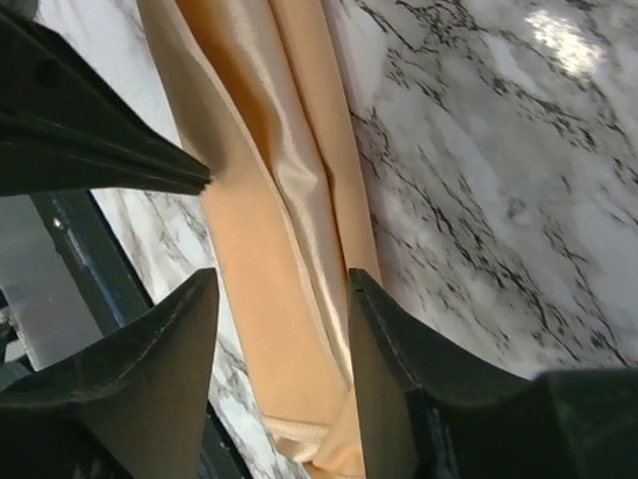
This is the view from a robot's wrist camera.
Q: Please report the distance between the lens and point (233, 83). [inches] Number only.
A: 6.9
Q: Distance, point (561, 165) to point (233, 285)? [inches] Number only.
A: 5.6
Q: Say how far point (99, 196) is from point (376, 226). [inches] Number only.
A: 10.2
Q: How far is point (53, 343) located from point (63, 350)? [inches] Number only.
A: 1.5
Q: Which one is closer up, point (561, 165) or point (53, 343)?
A: point (561, 165)
Q: How far into the scene is point (376, 226), counting from the camera? [inches] Number only.
A: 7.5
